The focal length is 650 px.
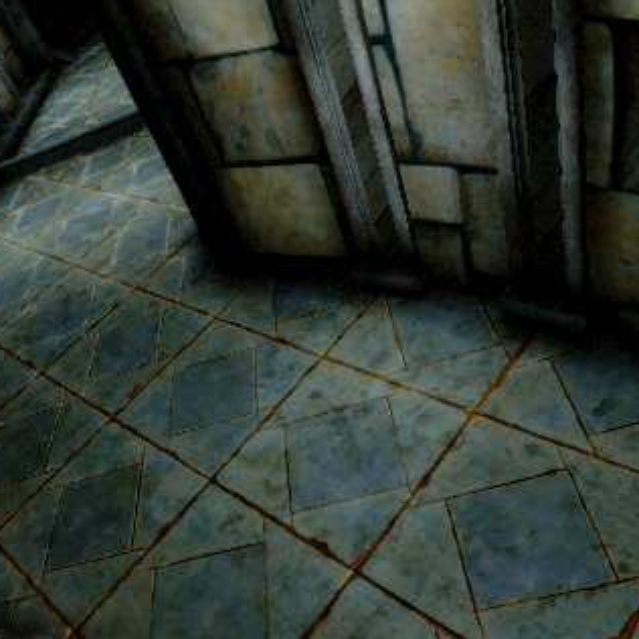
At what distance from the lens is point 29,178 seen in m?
7.28

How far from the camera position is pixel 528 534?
100 inches

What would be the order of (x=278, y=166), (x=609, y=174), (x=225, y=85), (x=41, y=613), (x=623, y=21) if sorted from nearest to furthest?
(x=623, y=21) < (x=609, y=174) < (x=41, y=613) < (x=225, y=85) < (x=278, y=166)

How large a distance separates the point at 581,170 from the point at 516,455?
1.18 metres

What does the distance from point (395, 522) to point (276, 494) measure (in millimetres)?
604

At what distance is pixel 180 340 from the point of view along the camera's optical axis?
415cm

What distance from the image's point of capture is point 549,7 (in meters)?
2.65

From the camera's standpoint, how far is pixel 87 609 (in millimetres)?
2817

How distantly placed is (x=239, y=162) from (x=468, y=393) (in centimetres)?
184

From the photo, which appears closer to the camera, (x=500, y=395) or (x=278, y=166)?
(x=500, y=395)

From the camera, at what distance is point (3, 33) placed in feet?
31.2

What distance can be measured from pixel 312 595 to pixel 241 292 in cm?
226

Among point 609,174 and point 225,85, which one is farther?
point 225,85

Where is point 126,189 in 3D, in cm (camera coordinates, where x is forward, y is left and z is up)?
(621, 187, 122)

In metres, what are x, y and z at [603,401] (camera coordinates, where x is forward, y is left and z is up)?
(2.91, -1.22, -0.37)

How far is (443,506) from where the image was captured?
2731 mm

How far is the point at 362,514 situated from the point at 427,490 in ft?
0.99

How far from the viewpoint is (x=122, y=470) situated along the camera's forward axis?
343 centimetres

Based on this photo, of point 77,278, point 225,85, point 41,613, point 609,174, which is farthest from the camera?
point 77,278

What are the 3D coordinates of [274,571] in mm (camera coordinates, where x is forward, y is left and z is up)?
(2711, 205, -1103)

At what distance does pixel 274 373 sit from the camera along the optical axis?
3.66m

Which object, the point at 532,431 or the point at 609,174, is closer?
the point at 609,174

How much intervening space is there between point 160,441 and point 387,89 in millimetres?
2126
